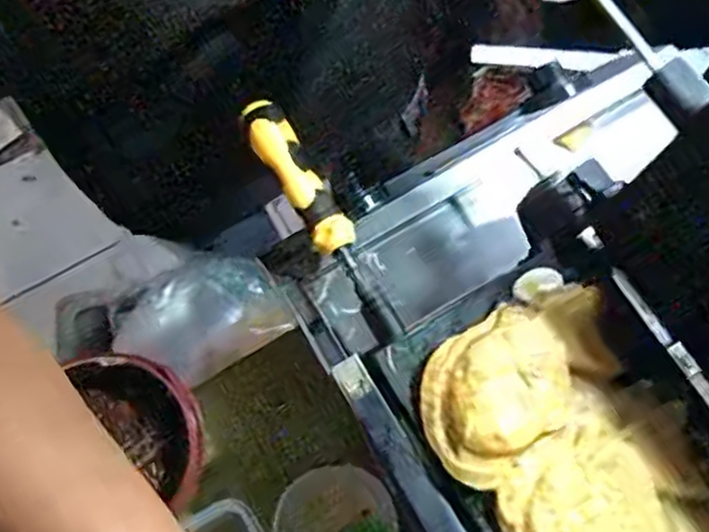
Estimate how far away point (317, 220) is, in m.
0.45
